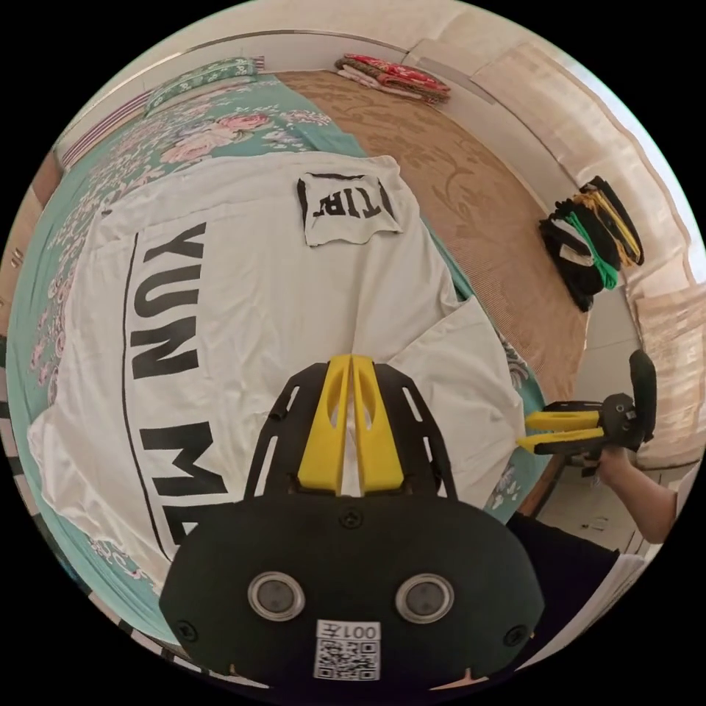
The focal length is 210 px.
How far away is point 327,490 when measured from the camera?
60mm

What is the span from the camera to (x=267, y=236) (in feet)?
0.738

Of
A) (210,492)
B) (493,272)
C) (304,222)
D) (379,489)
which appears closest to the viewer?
(379,489)

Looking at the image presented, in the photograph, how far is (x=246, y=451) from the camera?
0.601 ft

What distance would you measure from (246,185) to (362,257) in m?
0.218

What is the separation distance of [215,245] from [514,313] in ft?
1.727

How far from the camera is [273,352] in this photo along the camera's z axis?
209mm

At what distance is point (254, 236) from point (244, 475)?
28.1 cm

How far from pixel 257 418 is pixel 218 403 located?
0.045 m

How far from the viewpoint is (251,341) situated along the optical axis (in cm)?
20.3

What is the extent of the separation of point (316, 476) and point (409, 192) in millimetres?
442

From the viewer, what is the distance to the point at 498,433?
0.833ft

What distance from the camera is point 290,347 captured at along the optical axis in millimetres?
215

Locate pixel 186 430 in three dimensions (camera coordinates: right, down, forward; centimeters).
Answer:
(-17.8, 7.6, 16.6)

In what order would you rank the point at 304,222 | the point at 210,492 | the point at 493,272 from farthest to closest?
the point at 493,272
the point at 304,222
the point at 210,492

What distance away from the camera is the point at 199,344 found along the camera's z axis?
0.184 metres

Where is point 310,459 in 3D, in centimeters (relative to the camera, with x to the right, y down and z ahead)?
(-1.6, 3.6, 6.7)

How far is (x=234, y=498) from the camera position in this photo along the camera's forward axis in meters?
0.170

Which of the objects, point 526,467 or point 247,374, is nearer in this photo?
point 247,374

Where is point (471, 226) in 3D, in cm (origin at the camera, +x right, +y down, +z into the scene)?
(26.1, -29.6, 37.0)

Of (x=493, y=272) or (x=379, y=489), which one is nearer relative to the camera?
(x=379, y=489)

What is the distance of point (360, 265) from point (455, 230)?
255 millimetres

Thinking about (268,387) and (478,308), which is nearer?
(268,387)
